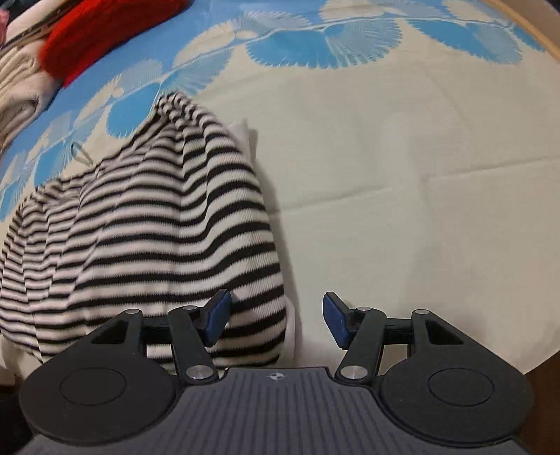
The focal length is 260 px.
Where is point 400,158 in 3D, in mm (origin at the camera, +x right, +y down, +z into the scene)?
(117, -75, 223)

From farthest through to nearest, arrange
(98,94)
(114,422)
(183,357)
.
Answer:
(98,94) → (183,357) → (114,422)

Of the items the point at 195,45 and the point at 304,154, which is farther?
the point at 195,45

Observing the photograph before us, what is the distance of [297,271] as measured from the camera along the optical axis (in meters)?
0.21

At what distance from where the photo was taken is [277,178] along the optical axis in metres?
0.25

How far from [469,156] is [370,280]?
0.17 metres

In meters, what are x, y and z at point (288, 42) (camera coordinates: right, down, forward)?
(0.017, -0.314, 0.340)

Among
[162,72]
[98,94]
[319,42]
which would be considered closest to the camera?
[319,42]

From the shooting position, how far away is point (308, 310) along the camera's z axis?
19.6 cm

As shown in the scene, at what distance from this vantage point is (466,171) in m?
0.20

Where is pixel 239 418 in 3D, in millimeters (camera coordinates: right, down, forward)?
(-8, 37, 43)

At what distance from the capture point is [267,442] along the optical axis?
3.7cm

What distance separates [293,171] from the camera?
0.24 metres

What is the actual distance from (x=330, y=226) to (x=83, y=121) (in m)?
0.61

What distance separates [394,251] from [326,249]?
0.06m

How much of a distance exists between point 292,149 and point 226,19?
479 millimetres

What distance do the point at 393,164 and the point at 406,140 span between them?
36 mm

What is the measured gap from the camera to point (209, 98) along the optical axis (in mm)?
327

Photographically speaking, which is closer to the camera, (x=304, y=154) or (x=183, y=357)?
(x=183, y=357)

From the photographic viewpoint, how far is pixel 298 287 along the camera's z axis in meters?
0.20

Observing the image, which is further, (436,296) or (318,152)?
(318,152)

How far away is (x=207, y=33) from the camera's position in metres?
0.43

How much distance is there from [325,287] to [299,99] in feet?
0.72
